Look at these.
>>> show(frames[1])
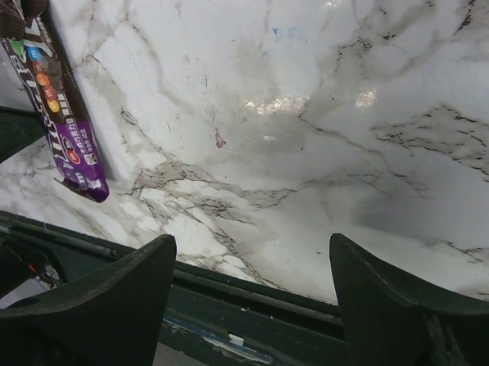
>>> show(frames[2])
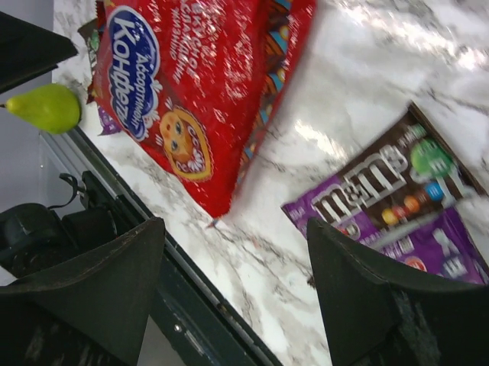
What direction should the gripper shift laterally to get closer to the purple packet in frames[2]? right
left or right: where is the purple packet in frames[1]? left
